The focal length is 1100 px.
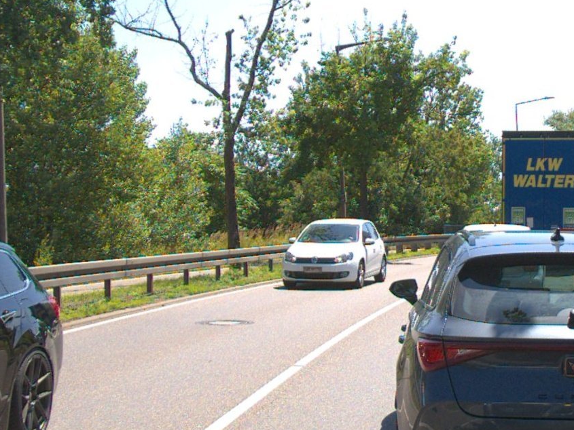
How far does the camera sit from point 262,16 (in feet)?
94.4

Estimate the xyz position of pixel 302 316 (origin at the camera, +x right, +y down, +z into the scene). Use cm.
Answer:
(25, 151, 1721)

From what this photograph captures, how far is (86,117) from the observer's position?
30.2 metres

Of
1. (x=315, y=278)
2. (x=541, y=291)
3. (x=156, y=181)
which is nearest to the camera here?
(x=541, y=291)

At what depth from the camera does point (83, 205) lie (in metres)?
30.7

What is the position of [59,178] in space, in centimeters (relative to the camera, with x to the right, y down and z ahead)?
(-585, -90, 2952)

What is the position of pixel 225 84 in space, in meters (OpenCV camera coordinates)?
(-1.57, -3.23, 28.88)

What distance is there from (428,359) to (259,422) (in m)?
3.36

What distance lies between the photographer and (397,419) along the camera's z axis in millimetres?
8466

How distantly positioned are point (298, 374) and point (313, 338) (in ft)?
10.4

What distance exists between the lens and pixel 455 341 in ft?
16.7

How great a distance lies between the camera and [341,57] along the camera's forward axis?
38537mm

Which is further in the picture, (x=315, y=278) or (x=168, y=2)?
(x=168, y=2)

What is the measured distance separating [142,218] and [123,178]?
307 cm

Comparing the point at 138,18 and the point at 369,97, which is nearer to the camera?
the point at 138,18

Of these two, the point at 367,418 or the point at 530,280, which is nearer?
the point at 530,280

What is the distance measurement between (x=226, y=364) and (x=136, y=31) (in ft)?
52.9

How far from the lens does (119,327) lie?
15.7 metres

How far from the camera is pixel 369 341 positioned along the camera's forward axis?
45.7 ft

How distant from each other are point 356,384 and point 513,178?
22796 mm

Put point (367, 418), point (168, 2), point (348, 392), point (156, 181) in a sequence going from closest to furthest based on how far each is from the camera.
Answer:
point (367, 418) → point (348, 392) → point (168, 2) → point (156, 181)

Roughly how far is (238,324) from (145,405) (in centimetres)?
682

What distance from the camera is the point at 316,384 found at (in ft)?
33.4
